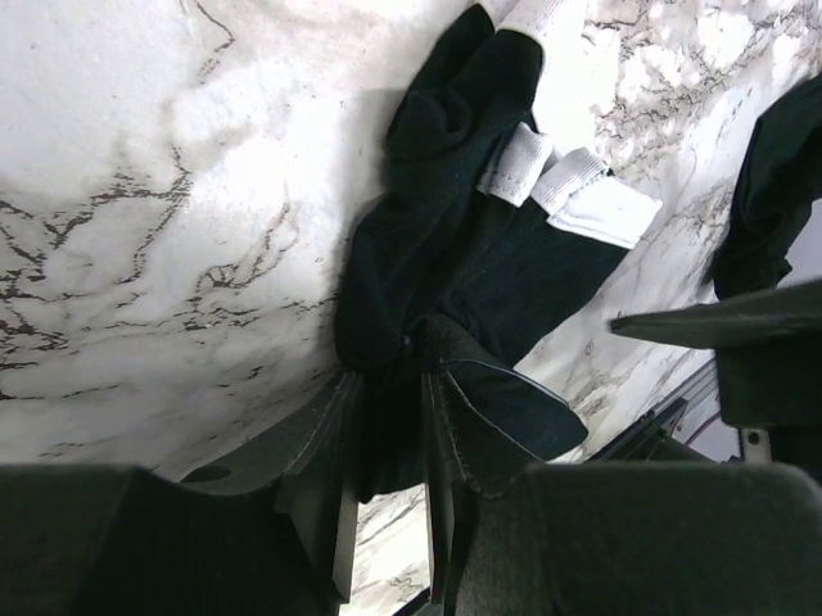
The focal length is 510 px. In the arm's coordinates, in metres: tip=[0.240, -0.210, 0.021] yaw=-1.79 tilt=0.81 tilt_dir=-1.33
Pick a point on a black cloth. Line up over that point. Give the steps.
Black cloth: at (777, 191)
Spot straight below the gripper: (392, 377)
Error right in the image ≈ 0.384 m
Error up in the image ≈ -0.024 m (measured in the arm's xy plane; from this camera angle, the point appears above the landing spot)
Image right, in the arm's axes = (cos(yaw), sin(yaw)) = (cos(-1.79), sin(-1.79)) = (-0.217, -0.976)
Image up, in the arm's axes = (-sin(yaw), cos(yaw)) = (0.976, -0.217)
Move = error right × image right + error up × image up = 0.384 × (-0.217, -0.976) + (-0.024) × (0.976, -0.217) = (-0.107, -0.370) m
Goal = tip + move = (0.240, -0.210) + (-0.107, -0.370) = (0.133, -0.580) m
Distance to move = √((-0.107)² + (-0.370)²) = 0.385 m
Lined up to begin with (within 0.02 m)? 0.385 ≥ 0.02, so no
